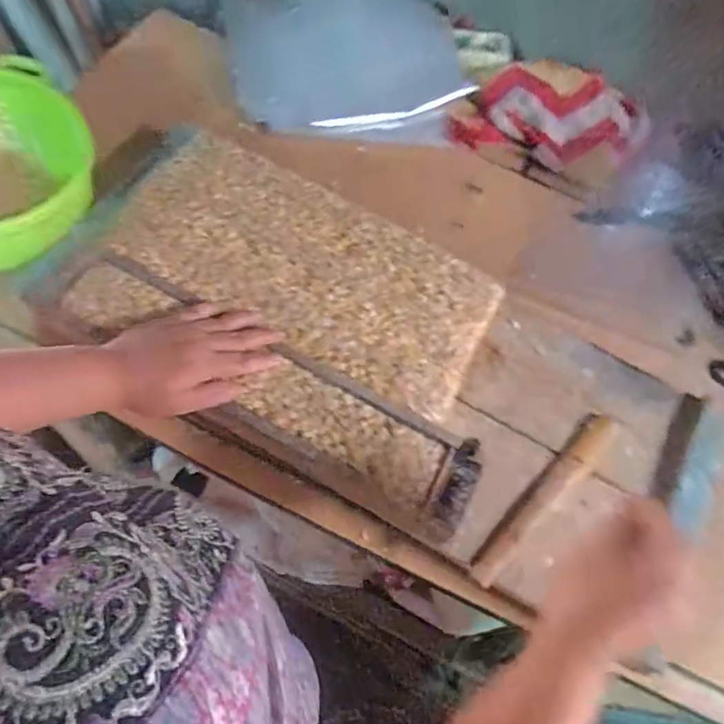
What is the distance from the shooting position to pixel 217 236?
547mm

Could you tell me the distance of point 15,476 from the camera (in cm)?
22.4

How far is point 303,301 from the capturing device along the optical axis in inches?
20.89

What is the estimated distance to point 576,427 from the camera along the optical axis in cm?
55.6

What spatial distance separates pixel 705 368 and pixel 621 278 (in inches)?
5.83

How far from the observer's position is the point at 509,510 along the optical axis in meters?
0.502

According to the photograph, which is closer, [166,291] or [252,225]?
[166,291]

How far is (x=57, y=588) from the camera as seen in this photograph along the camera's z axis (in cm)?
18.6

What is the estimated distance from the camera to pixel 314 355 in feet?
1.663

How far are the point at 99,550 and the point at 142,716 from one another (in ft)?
0.211

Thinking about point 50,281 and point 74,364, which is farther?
point 50,281

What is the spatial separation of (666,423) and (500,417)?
0.602 ft

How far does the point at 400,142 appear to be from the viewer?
0.751 m

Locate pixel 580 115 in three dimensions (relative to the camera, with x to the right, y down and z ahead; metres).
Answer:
(0.295, -0.330, 0.798)

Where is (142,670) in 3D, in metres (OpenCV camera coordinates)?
(-0.079, 0.111, 0.182)

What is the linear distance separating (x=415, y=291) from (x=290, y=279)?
12.6 cm

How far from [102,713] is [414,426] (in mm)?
352

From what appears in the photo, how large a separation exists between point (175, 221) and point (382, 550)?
1.240 ft

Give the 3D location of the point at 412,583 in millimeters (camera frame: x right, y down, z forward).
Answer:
(105, 474, 1127)

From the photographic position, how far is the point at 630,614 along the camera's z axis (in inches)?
12.37

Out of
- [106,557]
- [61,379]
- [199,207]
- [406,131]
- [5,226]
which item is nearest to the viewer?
[106,557]

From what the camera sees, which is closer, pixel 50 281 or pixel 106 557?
pixel 106 557

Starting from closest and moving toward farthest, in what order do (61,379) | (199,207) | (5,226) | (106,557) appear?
(106,557) → (61,379) → (5,226) → (199,207)
